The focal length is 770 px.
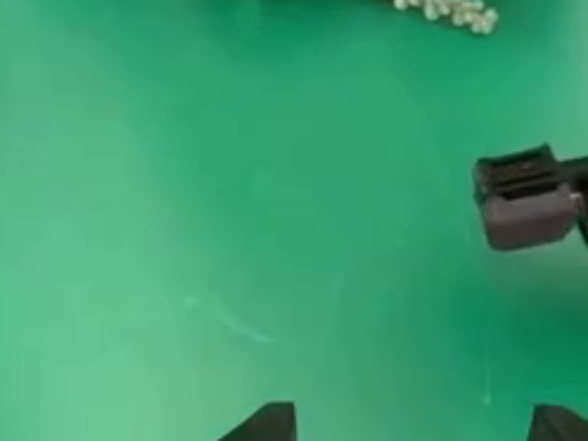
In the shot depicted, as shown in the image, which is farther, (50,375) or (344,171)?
(344,171)

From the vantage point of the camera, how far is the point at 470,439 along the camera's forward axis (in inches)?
12.33

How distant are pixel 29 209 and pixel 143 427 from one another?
135 millimetres

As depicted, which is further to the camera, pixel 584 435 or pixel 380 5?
pixel 380 5

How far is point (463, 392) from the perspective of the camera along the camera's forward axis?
326 millimetres

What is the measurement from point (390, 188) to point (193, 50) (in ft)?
0.486

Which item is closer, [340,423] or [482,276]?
[340,423]

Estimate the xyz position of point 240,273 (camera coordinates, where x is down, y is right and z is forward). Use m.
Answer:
(0.026, -0.025, 0.365)

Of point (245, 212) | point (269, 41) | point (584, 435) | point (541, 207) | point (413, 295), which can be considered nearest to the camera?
point (584, 435)

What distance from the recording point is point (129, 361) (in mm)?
338

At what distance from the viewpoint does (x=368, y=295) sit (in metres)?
0.357

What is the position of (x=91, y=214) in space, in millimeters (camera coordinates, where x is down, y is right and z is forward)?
(-2, -101, 389)

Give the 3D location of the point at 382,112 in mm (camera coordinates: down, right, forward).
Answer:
(-58, 49, 426)

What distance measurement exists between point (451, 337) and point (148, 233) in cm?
15.5

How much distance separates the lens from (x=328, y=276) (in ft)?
1.193

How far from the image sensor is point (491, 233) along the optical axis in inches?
11.56

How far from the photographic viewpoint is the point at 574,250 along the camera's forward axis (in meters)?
0.370

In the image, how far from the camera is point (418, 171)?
1.316 feet

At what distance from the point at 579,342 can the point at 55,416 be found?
0.765ft

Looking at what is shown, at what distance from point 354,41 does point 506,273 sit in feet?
0.572

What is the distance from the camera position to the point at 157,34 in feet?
1.533

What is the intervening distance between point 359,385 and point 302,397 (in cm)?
2.5

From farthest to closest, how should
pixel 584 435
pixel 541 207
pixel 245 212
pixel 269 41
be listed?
pixel 269 41
pixel 245 212
pixel 541 207
pixel 584 435
